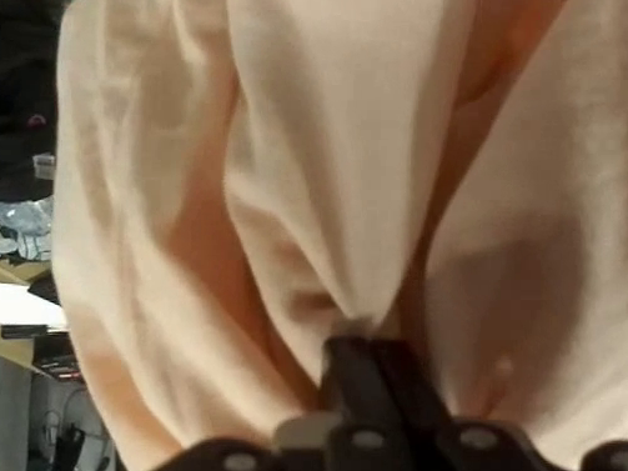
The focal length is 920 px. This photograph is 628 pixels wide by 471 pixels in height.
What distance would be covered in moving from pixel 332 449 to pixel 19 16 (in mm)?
874

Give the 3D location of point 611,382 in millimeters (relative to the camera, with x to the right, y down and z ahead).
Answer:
(52, 26, 169)

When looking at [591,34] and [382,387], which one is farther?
[591,34]

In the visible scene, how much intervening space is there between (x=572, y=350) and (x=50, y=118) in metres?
0.898

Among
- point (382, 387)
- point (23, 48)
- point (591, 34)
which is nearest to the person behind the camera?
point (382, 387)

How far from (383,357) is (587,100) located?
0.186 feet

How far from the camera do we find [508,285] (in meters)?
0.169

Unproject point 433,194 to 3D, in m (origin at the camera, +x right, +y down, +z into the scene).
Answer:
(0.022, -0.008, 0.175)

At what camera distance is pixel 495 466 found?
124 millimetres

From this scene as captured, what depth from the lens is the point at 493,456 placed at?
126 millimetres

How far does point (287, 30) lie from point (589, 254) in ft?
0.215

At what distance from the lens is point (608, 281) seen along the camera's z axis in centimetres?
16.5

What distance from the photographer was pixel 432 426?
5.37 inches

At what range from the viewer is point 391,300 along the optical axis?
16.9cm

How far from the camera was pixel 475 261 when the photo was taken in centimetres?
17.0

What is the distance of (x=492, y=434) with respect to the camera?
13.1 cm

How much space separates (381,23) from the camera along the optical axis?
0.165m

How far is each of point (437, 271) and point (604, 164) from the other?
0.033 metres

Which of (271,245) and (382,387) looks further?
(271,245)

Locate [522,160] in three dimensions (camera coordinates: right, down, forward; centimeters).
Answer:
(3.6, -1.3, 16.9)

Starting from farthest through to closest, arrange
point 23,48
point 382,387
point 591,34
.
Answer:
point 23,48 → point 591,34 → point 382,387

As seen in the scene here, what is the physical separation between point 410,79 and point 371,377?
53 millimetres

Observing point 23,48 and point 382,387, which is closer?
point 382,387
